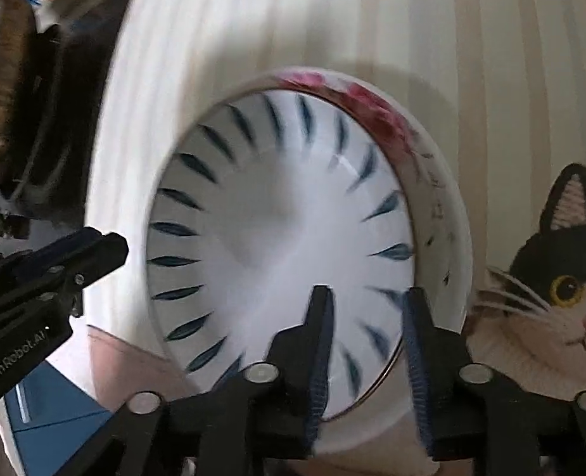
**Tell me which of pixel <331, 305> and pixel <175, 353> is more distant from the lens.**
pixel <175, 353>

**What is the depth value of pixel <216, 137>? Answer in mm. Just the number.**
222

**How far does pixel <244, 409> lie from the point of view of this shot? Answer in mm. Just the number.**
74

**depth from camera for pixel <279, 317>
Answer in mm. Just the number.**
225

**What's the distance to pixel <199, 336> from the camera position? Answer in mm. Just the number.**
236

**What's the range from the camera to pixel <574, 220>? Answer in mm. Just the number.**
153

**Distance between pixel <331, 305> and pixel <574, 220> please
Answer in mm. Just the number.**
131

